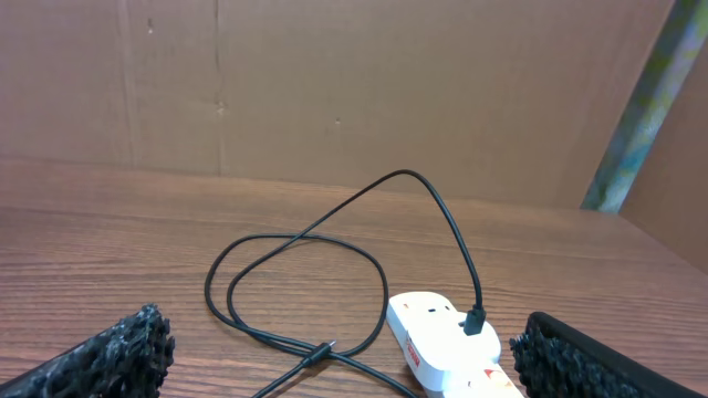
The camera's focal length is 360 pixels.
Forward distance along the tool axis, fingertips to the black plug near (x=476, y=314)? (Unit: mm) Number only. 135
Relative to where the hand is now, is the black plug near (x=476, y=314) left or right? right
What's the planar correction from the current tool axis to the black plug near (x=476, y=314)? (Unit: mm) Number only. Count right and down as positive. [92, 119]
